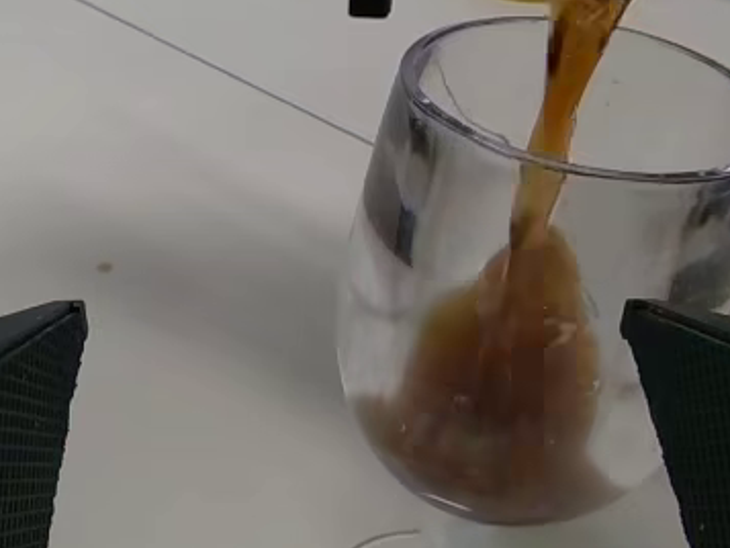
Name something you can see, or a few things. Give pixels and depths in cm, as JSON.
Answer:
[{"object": "drink", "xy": [559, 107], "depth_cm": 15.6}]

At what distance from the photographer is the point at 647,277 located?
0.456 feet

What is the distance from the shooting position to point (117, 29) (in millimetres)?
562

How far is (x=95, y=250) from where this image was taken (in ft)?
1.184

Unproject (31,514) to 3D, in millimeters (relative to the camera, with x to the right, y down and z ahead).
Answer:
(-34, 25, 80)

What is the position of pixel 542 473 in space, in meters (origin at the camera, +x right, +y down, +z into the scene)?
(0.032, 0.037, 0.153)

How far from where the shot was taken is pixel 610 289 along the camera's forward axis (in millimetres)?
139

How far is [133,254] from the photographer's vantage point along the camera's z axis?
36.1 centimetres

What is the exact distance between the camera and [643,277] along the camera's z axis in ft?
0.455

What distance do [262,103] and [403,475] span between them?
0.365 meters

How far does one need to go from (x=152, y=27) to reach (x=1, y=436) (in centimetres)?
54.8

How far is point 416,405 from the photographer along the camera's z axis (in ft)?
0.513

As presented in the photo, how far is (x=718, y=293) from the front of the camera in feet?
0.476
